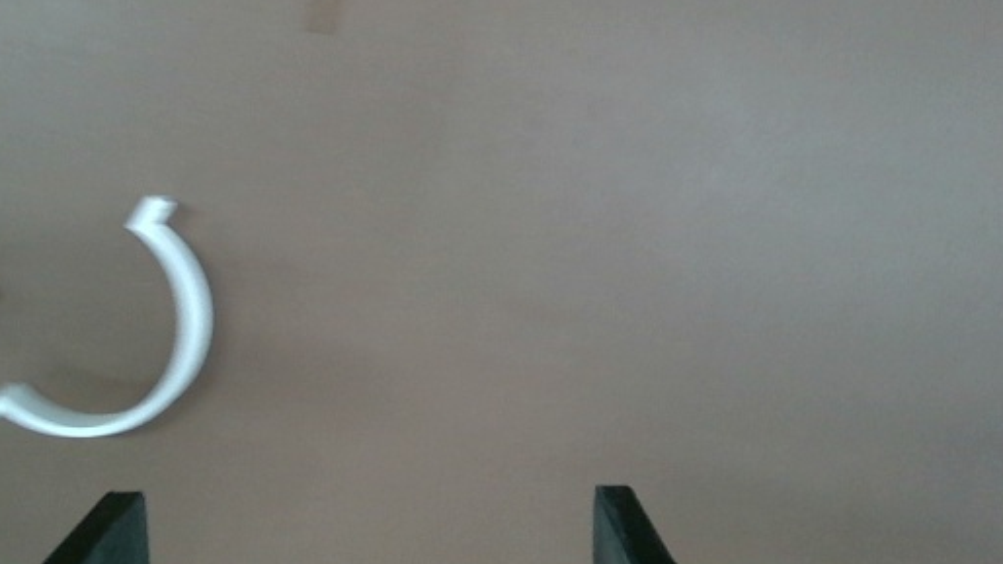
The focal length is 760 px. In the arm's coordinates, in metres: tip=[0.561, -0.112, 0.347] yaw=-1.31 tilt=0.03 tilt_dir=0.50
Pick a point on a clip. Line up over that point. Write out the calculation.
Clip: pixel (194, 330)
Going straight down, the gripper lands at: (411, 277)
Offset right in the image ≈ -0.148 m
Offset up in the image ≈ -0.033 m
Image right, in the arm's axes = (cos(yaw), sin(yaw)) = (cos(-1.31), sin(-1.31)) = (0.258, -0.966)
Image up, in the arm's axes = (-sin(yaw), cos(yaw)) = (0.966, 0.258)
Move = offset right × image right + offset up × image up = -0.148 × (0.258, -0.966) + (-0.033) × (0.966, 0.258) = (-0.070, 0.134) m
Target = tip + move = (0.561, -0.112) + (-0.070, 0.134) = (0.491, 0.022) m
Distance to move = √((-0.070)² + 0.134²) = 0.151 m
Lined up to begin with (within 0.02 m)? 0.151 ≥ 0.02, so no
